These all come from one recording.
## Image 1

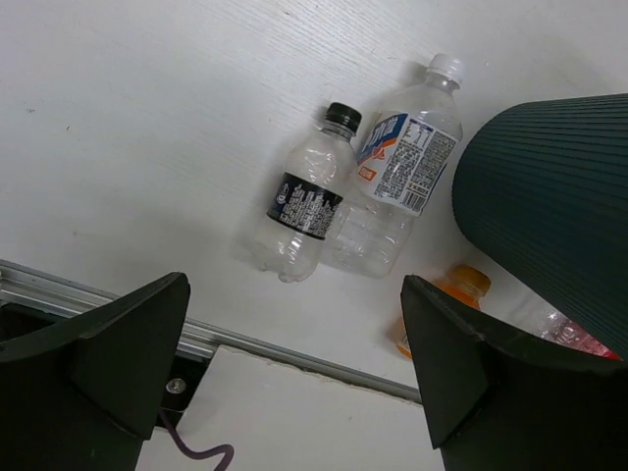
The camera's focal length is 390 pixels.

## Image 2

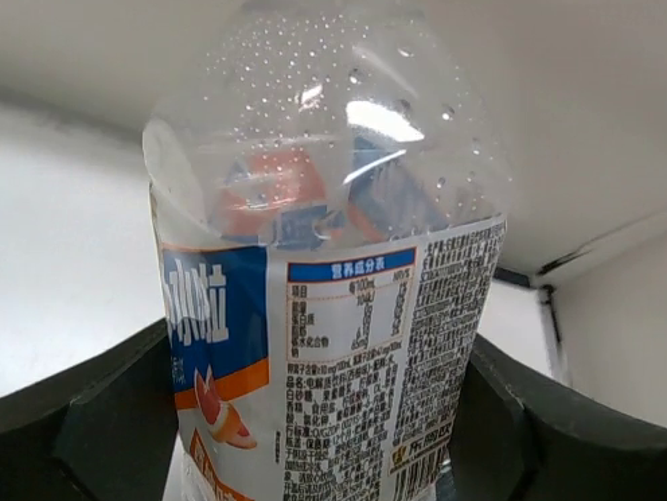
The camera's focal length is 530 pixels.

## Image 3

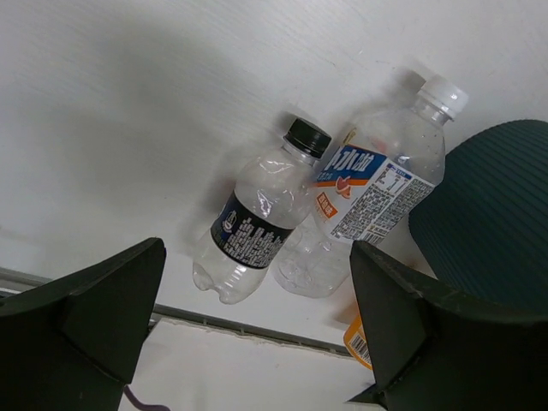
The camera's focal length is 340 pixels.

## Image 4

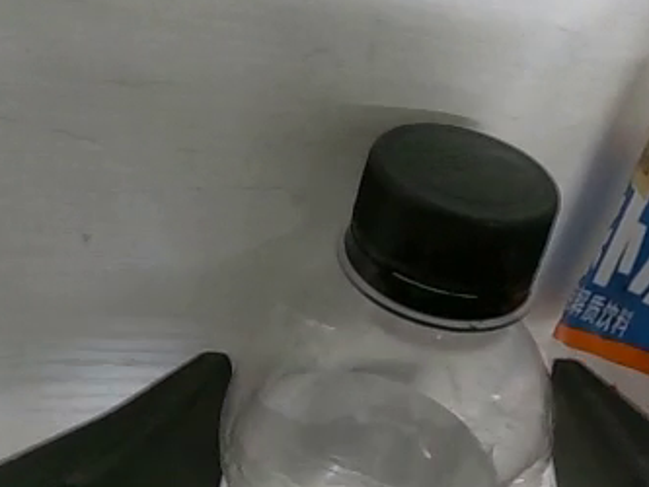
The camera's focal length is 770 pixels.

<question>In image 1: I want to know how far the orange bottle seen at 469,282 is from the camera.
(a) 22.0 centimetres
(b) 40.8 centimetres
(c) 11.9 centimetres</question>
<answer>(b)</answer>
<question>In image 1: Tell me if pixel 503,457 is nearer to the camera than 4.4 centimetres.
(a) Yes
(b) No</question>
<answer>(b)</answer>
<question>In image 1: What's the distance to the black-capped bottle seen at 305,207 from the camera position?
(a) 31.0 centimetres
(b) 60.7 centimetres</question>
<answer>(a)</answer>
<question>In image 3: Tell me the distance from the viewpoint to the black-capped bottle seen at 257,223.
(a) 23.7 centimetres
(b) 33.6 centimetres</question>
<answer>(a)</answer>
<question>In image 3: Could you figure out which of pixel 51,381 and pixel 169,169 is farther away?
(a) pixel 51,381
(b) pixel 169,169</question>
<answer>(b)</answer>
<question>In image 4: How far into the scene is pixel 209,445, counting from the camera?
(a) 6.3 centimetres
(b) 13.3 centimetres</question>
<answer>(b)</answer>
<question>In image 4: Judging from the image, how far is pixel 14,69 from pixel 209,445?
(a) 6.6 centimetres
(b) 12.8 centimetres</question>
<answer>(a)</answer>
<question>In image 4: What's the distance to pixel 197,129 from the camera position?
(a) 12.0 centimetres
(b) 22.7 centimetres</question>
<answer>(a)</answer>
